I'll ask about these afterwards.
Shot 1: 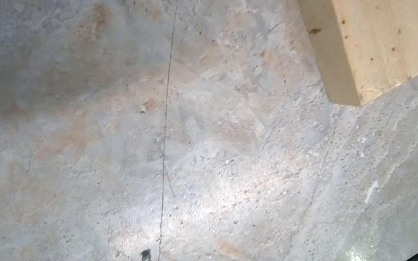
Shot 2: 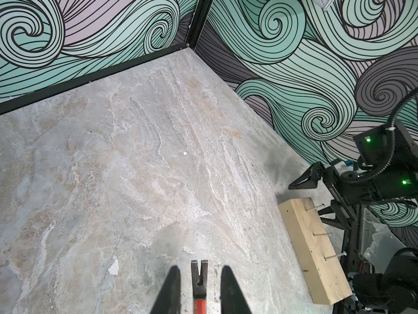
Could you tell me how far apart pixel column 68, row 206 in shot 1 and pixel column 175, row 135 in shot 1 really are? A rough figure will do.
roughly 8 centimeters
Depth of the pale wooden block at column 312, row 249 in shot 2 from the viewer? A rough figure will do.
roughly 42 centimeters
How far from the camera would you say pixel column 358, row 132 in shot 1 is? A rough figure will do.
roughly 25 centimeters
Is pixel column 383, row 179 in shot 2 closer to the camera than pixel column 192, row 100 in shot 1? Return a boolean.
false
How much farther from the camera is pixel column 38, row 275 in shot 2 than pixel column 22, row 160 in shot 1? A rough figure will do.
3 centimeters
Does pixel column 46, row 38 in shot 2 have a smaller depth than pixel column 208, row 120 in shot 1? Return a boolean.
false
